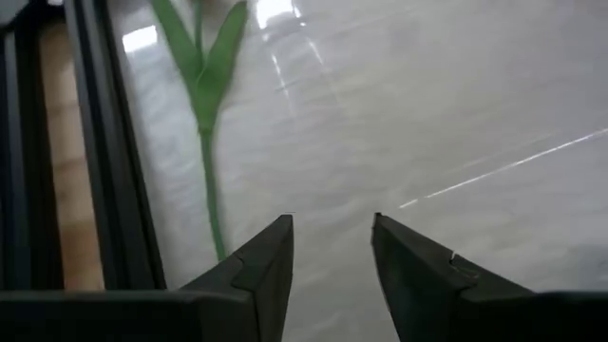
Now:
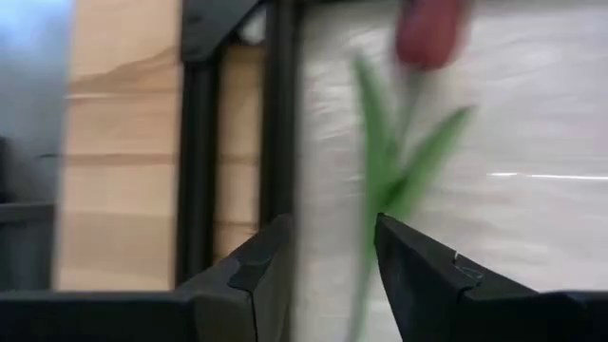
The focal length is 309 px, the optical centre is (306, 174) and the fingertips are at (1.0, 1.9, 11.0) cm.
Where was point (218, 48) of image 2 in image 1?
[22, 14]
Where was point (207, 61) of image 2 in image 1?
[11, 24]
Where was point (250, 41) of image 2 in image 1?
[55, 3]
